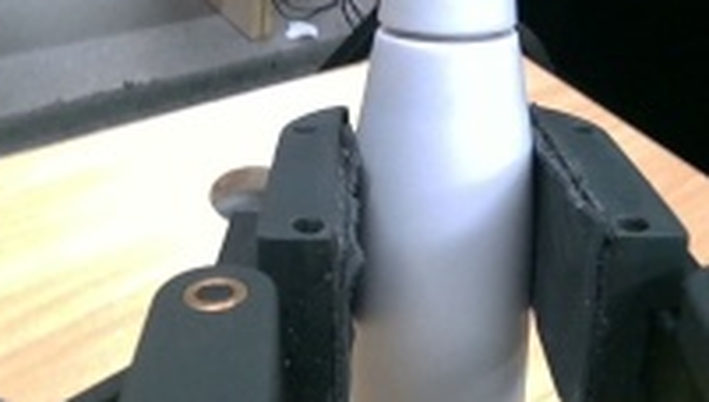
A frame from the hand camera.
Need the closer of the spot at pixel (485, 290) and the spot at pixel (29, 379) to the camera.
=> spot at pixel (485, 290)
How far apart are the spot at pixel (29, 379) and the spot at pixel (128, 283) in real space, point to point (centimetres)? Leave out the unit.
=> 6
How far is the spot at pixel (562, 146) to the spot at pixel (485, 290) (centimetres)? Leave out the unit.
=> 2
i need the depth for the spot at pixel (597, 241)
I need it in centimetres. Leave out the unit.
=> 8
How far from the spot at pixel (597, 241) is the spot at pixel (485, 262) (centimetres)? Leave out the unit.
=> 2
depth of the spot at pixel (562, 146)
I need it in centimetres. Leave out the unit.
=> 9
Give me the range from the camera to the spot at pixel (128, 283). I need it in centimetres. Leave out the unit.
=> 34
